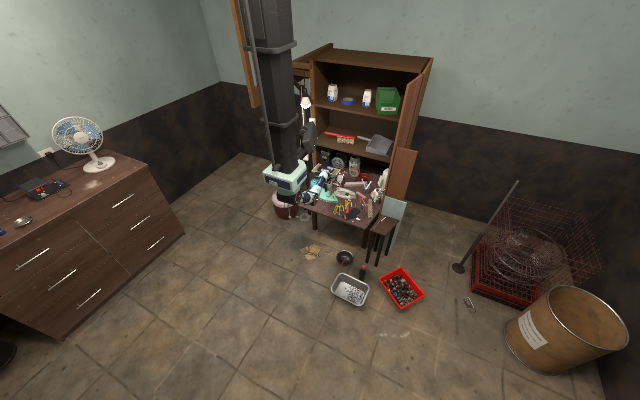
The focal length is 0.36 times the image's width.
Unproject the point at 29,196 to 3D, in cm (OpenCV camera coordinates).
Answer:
(-197.1, -2.4, 167.1)

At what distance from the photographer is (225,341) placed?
1794 millimetres

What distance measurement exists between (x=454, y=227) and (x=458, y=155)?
2.485 feet

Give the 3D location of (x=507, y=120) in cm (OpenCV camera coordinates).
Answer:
(148.2, -62.8, 194.6)

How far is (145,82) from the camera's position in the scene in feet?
7.416

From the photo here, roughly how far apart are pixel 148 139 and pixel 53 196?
957 mm

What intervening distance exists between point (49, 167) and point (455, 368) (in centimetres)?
324.8

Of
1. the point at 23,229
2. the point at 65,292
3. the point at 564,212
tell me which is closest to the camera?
the point at 23,229

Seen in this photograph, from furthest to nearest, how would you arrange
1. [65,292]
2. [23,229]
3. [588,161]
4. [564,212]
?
[564,212] → [588,161] → [65,292] → [23,229]

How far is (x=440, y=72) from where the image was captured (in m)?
1.947

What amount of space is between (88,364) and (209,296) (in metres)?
0.833

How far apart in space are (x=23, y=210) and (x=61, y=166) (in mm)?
472

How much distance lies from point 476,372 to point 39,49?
11.838 feet

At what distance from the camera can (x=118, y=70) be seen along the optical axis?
2052 millimetres

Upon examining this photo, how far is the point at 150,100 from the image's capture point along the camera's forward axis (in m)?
2.344

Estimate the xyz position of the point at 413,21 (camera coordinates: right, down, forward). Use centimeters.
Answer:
(69.4, -132.4, 182.6)

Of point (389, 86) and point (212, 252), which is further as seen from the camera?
point (212, 252)

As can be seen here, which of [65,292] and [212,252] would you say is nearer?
[65,292]

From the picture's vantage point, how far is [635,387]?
1.387m

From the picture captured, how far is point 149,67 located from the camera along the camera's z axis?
2.254 metres

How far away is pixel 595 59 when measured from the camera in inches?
60.71

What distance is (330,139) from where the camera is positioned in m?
2.286

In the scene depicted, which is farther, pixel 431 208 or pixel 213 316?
pixel 431 208
